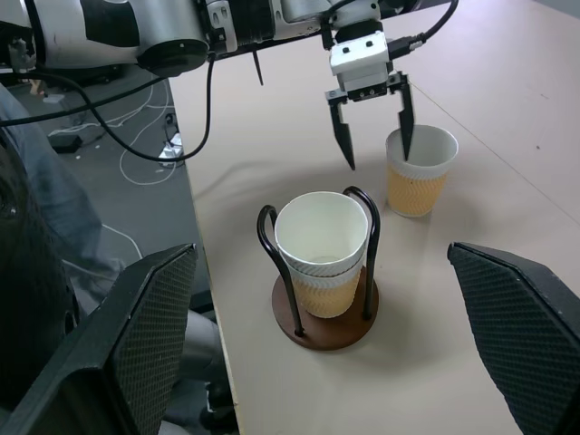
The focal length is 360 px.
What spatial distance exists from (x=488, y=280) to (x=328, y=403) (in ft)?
0.802

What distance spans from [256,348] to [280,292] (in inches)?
2.29

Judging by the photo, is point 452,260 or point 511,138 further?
point 511,138

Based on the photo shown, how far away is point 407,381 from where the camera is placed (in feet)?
0.952

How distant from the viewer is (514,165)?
43.5 cm

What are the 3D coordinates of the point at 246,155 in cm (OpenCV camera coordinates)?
(-5.4, -8.8, 51.0)

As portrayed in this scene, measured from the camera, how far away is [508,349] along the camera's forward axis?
7.6 cm

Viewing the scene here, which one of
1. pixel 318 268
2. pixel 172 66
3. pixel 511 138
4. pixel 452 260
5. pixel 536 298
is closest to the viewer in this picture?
pixel 536 298

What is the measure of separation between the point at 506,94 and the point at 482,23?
270mm

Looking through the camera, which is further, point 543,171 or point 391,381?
point 543,171

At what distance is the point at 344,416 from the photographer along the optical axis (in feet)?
0.919

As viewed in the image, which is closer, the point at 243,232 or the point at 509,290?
the point at 509,290

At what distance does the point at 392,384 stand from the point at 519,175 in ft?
0.986

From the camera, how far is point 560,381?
6.3 cm

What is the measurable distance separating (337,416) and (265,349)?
0.081 meters

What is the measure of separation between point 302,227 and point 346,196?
0.146 feet

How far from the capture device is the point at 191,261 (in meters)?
0.098

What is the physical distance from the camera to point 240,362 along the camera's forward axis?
31.8 centimetres

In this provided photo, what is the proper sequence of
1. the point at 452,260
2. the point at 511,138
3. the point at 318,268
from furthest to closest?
the point at 511,138 → the point at 318,268 → the point at 452,260

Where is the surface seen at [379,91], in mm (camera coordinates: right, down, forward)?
(88, -118, 332)

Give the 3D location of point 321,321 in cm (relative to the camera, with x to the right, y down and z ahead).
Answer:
(3.3, 9.4, 32.4)

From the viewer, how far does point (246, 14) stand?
326 mm

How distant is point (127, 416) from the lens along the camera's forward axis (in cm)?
6.2
